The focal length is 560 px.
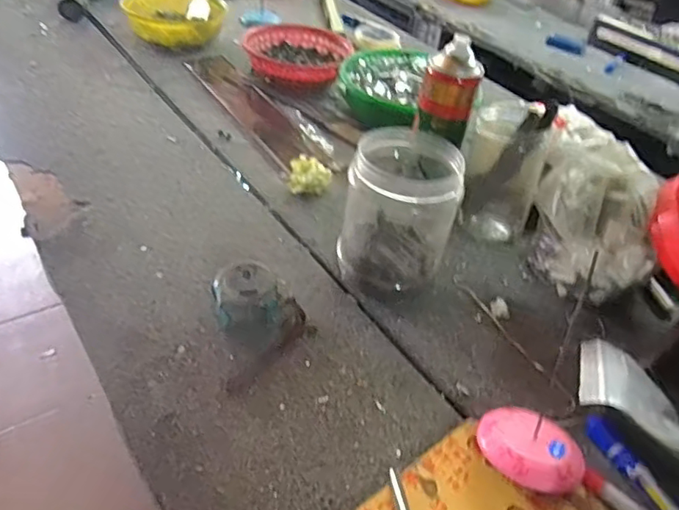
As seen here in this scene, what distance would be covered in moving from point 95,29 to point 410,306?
90.2cm

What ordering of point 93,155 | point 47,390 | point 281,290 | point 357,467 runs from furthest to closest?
point 47,390 > point 93,155 > point 281,290 > point 357,467

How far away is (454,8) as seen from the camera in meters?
1.766

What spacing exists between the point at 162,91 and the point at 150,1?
0.297m

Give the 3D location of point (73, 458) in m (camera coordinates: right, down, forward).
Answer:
(-0.707, 0.542, 1.486)

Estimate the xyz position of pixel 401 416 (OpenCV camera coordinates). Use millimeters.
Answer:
(55, 145, 501)

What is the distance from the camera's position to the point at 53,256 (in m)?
0.626

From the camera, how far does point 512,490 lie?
0.451 metres

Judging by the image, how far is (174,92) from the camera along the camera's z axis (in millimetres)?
933

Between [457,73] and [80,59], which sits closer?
[457,73]

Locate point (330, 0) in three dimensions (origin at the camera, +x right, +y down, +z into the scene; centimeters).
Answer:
(-2.1, -59.8, 131.3)

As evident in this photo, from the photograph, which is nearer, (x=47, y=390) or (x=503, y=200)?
(x=503, y=200)

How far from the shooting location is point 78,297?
22.58 inches

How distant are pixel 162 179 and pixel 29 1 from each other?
74.0 centimetres

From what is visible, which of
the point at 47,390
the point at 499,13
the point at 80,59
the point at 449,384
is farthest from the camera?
the point at 499,13

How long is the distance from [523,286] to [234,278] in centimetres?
33.4

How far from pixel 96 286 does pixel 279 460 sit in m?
0.279

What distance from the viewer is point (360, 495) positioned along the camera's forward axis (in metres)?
0.443

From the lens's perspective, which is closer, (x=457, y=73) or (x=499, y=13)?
(x=457, y=73)

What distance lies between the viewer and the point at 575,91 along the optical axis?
4.597 feet

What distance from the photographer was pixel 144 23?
1002 mm

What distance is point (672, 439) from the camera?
1.317ft

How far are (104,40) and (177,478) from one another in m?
0.915
